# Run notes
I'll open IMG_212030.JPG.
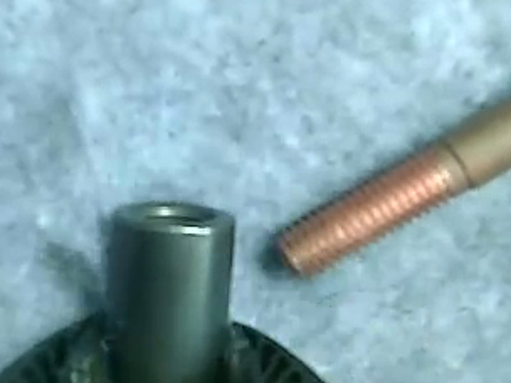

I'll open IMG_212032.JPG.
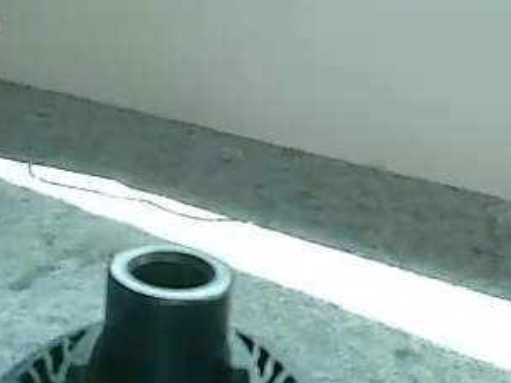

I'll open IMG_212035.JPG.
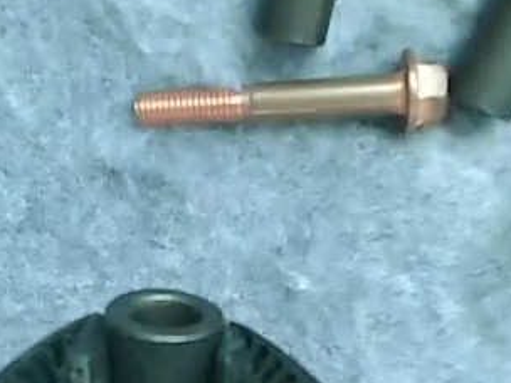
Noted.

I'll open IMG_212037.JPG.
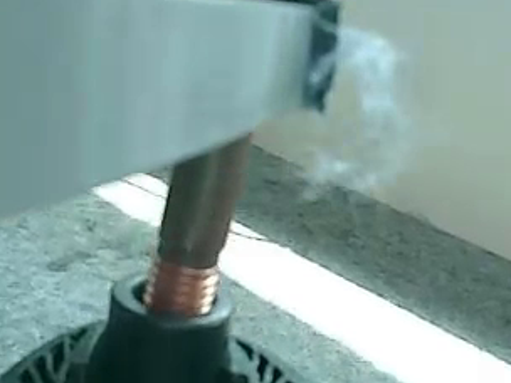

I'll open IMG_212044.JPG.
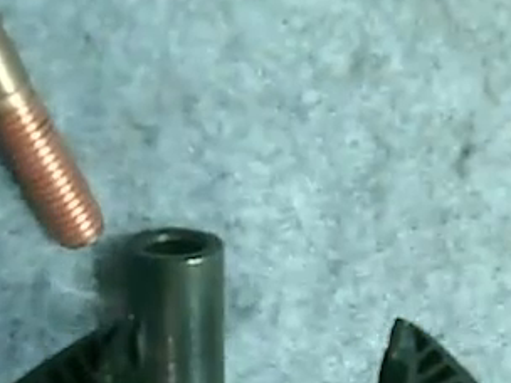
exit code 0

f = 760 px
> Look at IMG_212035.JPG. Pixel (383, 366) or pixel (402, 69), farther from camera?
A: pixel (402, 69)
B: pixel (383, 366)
B
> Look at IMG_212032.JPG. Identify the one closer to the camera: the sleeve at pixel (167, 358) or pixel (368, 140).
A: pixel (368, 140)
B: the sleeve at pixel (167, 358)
B
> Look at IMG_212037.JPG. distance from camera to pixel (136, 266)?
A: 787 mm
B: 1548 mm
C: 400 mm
C
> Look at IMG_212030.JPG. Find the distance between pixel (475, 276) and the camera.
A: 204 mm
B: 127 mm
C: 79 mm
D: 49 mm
B
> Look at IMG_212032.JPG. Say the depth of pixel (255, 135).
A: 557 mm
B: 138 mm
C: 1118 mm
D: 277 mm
A
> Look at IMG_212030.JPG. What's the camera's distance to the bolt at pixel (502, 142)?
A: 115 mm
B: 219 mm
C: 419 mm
A
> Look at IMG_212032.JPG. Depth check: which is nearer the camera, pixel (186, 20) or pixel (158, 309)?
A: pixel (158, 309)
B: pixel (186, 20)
A
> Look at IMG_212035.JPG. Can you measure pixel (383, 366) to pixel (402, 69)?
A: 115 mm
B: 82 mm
B
